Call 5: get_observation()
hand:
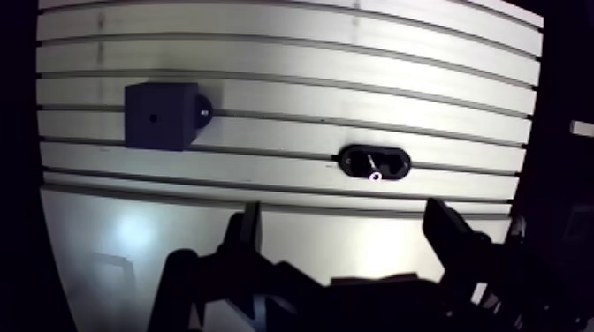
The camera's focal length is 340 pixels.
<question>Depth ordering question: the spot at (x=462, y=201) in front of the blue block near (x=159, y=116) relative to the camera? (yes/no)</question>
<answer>No.</answer>
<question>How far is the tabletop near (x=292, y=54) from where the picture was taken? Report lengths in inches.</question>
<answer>Its depth is about 16.4 inches.</answer>
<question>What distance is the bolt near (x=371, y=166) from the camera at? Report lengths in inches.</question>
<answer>Roughly 17.1 inches from the viewpoint.</answer>
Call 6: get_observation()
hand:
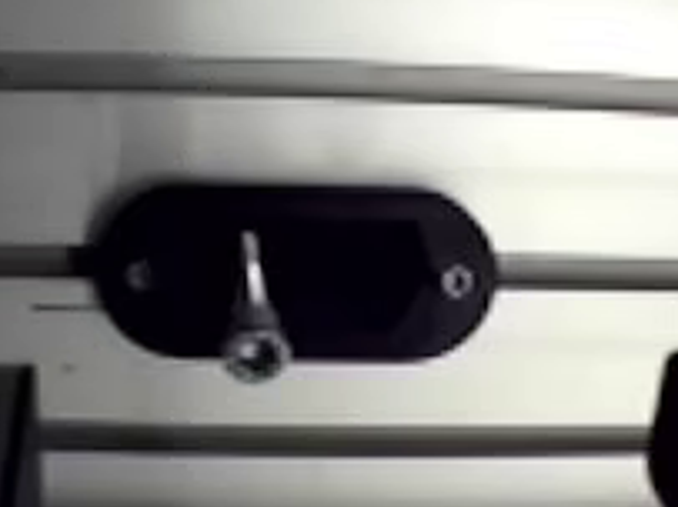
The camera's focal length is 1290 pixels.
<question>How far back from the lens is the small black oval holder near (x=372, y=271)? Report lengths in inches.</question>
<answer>I'd say 12.7 inches.</answer>
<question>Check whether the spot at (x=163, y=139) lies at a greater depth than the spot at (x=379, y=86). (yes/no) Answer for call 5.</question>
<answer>No.</answer>
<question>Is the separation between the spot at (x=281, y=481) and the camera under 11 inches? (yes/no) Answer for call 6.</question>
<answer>No.</answer>
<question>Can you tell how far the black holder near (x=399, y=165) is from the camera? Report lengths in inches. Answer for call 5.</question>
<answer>Approximately 17.1 inches.</answer>
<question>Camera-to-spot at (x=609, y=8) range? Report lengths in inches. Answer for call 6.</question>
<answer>13.1 inches, roughly.</answer>
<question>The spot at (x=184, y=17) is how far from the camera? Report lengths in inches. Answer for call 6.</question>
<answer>Roughly 12.5 inches.</answer>
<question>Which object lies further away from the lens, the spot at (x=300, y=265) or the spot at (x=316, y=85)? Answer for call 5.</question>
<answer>That would be the spot at (x=300, y=265).</answer>
